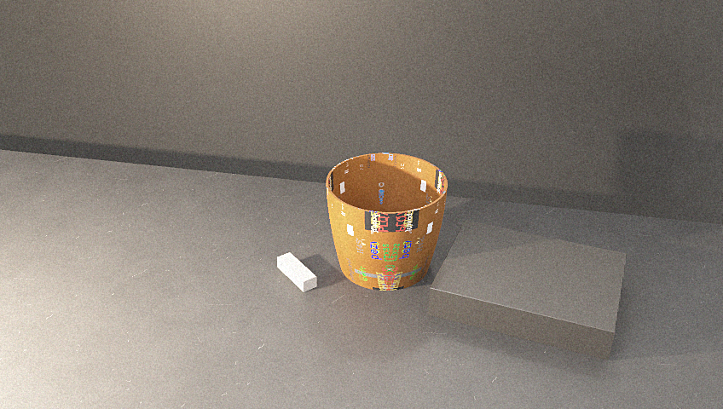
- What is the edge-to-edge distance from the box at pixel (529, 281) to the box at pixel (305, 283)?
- Approximately 16.2 centimeters.
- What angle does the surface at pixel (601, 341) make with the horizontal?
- Approximately 90°.
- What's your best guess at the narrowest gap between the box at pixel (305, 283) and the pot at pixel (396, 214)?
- Approximately 4.2 centimeters.
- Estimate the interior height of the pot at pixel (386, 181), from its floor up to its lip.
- Approximately 13.6 centimeters.
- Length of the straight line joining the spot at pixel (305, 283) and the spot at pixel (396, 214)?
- Approximately 17.2 centimeters.
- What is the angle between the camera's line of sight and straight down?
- Approximately 58°.
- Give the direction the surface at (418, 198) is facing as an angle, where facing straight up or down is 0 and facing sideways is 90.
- Approximately 83°.
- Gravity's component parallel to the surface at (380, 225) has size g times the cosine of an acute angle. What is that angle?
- Approximately 3°.
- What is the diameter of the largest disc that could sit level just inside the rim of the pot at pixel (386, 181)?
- Approximately 15.9 centimeters.
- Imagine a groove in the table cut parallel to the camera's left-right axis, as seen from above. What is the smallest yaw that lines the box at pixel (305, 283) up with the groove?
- Approximately 54°.
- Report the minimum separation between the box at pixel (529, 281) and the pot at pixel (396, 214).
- Approximately 2.0 centimeters.
